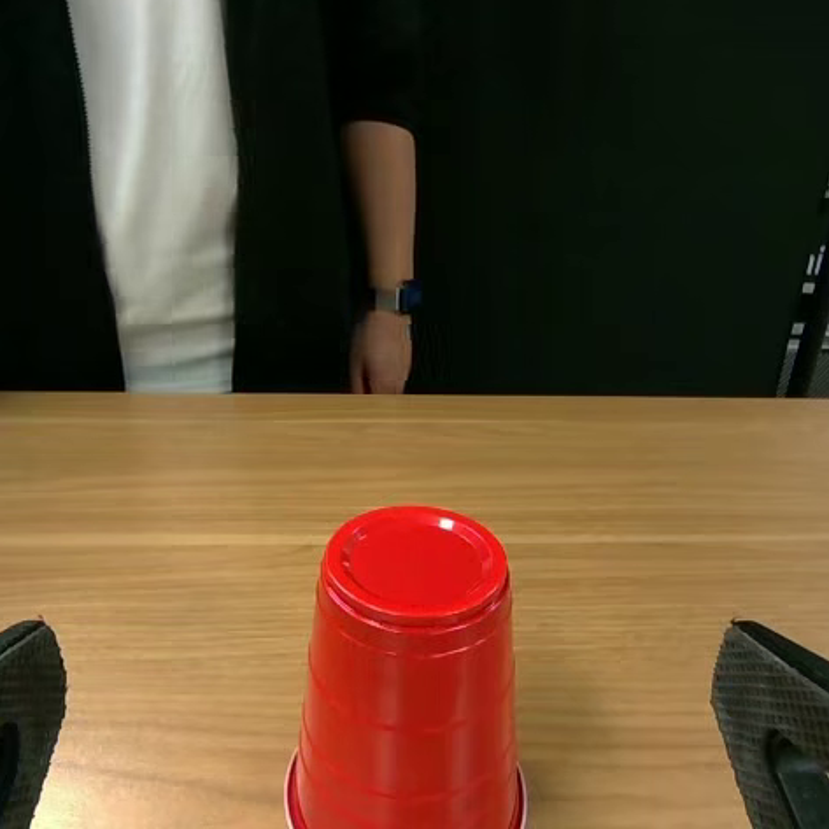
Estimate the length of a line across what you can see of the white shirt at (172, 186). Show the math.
True size: about 12.5 cm
Edge pixels: (95, 194), (236, 180)
Apparent size = sqrt((236 - 95)^2 + (194 - 180)^2) = 142 px
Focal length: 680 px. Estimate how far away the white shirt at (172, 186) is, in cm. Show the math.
Depth = focal length * true size / apparent size = 680 * 12.5 / 142 = 59.9 cm
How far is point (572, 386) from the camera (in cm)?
101.7
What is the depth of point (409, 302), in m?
0.689
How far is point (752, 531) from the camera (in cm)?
43.9
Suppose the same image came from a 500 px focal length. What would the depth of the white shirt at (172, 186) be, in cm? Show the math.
Depth = focal length * true size / apparent size = 500 * 12.5 / 142 = 44.0 cm
